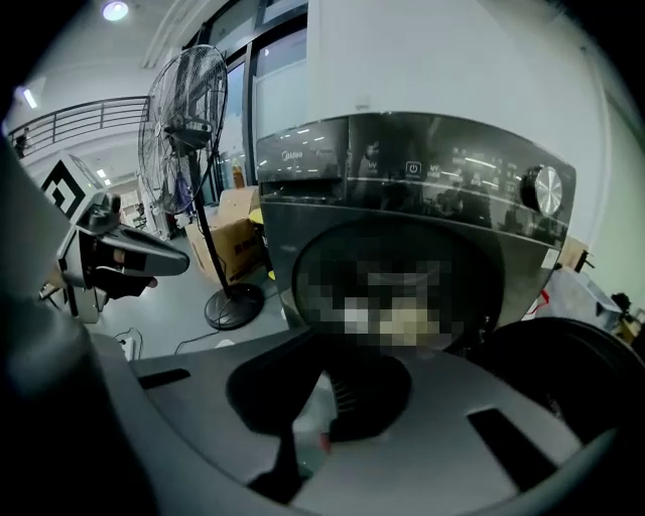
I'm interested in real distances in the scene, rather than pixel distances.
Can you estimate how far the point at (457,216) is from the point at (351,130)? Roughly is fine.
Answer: around 18 cm
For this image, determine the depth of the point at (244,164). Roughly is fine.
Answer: around 158 cm
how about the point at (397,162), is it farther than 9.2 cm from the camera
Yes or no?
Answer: yes
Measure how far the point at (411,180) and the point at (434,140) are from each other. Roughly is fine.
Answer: around 6 cm
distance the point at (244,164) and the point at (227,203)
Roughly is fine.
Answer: around 68 cm
